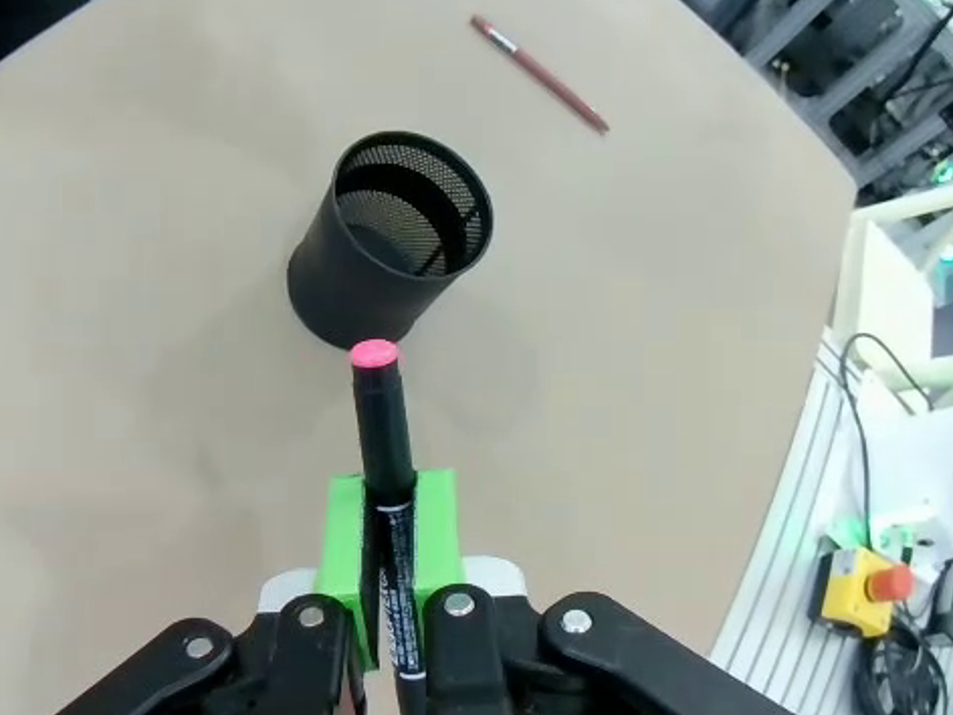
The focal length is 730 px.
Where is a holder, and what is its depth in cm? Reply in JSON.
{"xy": [390, 233], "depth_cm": 41.8}
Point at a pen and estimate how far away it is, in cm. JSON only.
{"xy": [380, 471], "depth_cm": 13.9}
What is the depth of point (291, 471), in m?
0.381
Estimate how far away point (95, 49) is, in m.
0.431
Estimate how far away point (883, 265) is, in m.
1.020
